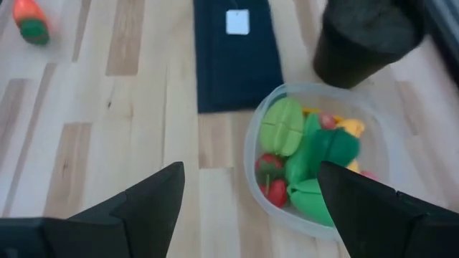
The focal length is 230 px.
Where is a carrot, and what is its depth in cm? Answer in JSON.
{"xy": [32, 20], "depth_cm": 33.0}
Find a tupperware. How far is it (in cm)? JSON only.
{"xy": [287, 90], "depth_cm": 30.0}
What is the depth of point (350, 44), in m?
0.264
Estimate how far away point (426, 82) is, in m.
0.366
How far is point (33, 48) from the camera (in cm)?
35.1
